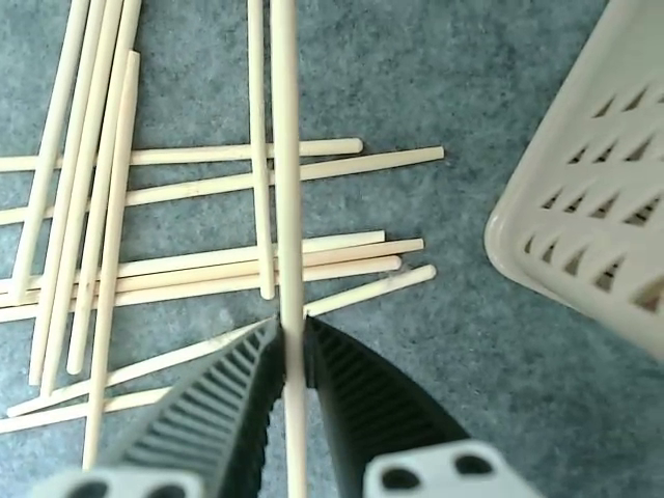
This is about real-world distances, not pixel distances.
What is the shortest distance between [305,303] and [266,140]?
0.067m

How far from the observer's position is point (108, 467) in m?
0.075

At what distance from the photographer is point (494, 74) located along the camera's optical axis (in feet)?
0.577

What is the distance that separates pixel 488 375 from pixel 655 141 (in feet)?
0.378

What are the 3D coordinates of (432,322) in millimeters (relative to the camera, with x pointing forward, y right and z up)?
(191, 41, -29)

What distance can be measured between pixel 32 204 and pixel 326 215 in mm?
115

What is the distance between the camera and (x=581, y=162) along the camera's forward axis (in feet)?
0.466

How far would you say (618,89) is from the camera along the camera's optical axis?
14.0cm

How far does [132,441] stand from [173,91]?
13.9cm

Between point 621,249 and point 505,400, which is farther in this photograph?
point 505,400

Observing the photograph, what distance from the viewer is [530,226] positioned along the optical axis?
0.512 ft

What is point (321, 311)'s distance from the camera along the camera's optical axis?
19.0cm

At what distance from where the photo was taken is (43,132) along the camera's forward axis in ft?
0.606

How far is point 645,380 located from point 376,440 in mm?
162

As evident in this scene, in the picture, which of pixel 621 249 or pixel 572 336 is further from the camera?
pixel 572 336

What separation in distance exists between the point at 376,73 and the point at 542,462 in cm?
17.3

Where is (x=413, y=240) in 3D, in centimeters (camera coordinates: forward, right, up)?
(18.5, 3.3, 0.4)

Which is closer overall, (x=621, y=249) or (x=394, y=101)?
(x=621, y=249)

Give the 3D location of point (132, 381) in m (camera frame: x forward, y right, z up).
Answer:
(0.200, -0.084, -0.056)

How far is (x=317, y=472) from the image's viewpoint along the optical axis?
201 millimetres

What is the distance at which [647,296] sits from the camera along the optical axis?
92 millimetres
